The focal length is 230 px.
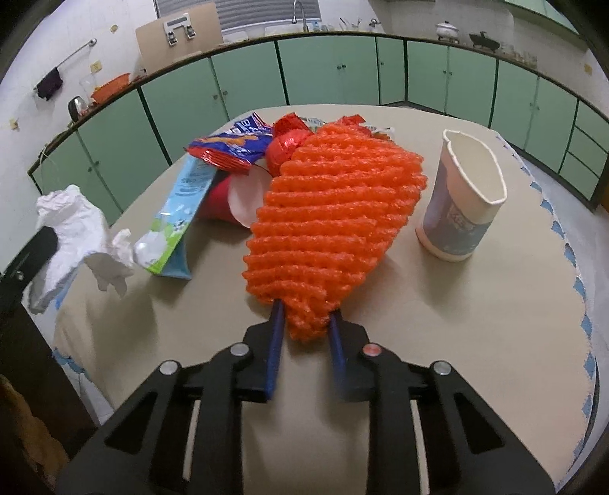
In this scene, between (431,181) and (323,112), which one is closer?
(431,181)

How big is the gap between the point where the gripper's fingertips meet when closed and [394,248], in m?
0.080

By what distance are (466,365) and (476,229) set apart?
0.255ft

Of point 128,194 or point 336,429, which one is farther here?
point 128,194

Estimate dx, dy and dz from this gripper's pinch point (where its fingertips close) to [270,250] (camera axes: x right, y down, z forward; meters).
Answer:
(-0.020, -0.036, -0.008)

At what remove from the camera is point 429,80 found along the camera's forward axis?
4.896 feet

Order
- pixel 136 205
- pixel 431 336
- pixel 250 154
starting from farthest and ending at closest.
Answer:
1. pixel 136 205
2. pixel 250 154
3. pixel 431 336

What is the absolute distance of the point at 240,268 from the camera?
0.171 metres

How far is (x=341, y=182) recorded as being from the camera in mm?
106

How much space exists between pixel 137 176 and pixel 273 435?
152.4 cm

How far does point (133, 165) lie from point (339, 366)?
59.75 inches

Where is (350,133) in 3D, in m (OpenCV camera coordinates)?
(0.025, -0.066, 0.119)

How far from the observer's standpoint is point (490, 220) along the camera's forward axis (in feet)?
0.311

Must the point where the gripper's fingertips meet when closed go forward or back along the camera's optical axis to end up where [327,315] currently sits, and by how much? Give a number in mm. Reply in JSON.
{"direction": "back", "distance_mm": 24}

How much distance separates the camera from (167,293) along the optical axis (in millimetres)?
164

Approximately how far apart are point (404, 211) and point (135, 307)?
213mm

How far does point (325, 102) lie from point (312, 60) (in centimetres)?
35.8

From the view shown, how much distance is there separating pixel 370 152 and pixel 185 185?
0.156 metres

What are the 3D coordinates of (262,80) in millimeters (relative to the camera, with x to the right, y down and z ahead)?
(-278, -1053, 1166)

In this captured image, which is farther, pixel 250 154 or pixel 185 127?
pixel 185 127

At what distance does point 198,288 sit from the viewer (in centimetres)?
16.3

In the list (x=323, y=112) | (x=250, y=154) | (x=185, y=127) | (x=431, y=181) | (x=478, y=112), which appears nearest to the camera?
(x=250, y=154)

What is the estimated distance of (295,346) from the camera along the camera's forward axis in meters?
0.126

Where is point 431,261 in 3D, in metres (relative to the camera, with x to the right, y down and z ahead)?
(0.088, 0.009, 0.149)

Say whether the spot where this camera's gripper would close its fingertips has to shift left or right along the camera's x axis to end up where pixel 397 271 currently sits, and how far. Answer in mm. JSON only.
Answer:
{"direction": "right", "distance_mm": 60}

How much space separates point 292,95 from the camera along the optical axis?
1336mm

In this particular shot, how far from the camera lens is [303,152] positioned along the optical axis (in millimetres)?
115
